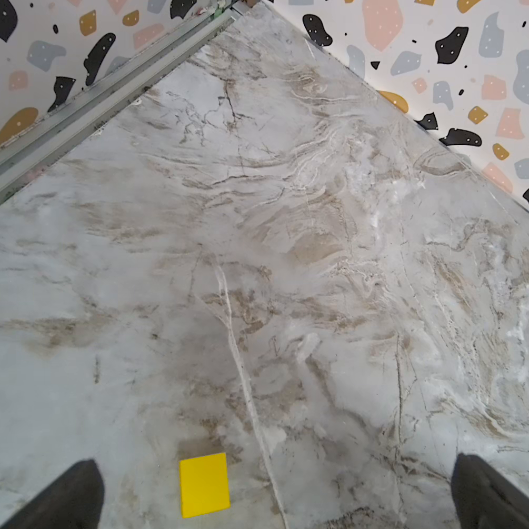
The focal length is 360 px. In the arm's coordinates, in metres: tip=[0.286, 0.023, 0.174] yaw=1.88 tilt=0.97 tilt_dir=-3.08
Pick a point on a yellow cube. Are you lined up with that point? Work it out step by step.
Yellow cube: pixel (204, 485)
Going straight down, the gripper lands at: (191, 477)
Offset right in the picture ≈ 0.009 m
Offset up in the picture ≈ -0.005 m
Picture right, in the arm's axes = (cos(yaw), sin(yaw)) = (cos(1.88), sin(1.88)) = (-0.304, 0.953)
Picture up, in the arm's axes = (-sin(yaw), cos(yaw)) = (-0.953, -0.304)
Move = offset right * picture right + offset up * picture up = 0.009 * (-0.304, 0.953) + (-0.005) * (-0.953, -0.304) = (0.002, 0.010) m
New position = tip + move = (0.286, 0.023) + (0.002, 0.010) = (0.288, 0.033) m
Length of the move = sqrt(0.002^2 + 0.010^2) = 0.010 m
Lined up (within 0.02 m)? 0.010 < 0.02, so yes
